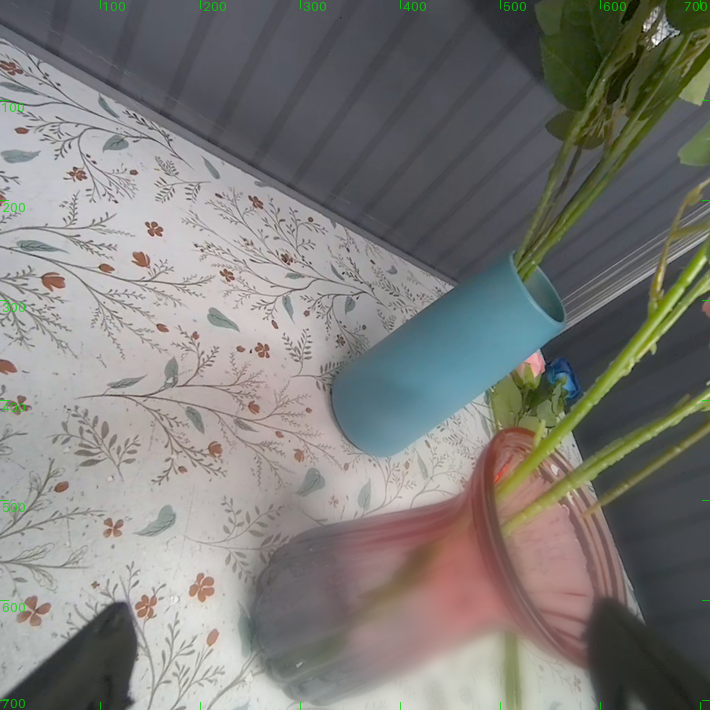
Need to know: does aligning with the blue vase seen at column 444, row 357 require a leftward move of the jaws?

No

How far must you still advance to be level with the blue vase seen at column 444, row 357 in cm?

27.3

